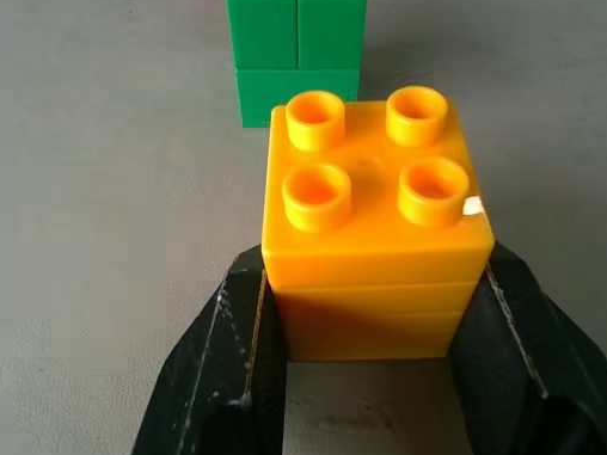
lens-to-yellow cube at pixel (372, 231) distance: 6.7 cm
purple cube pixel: purple cube not visible
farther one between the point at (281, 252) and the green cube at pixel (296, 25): the green cube at pixel (296, 25)
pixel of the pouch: not in view
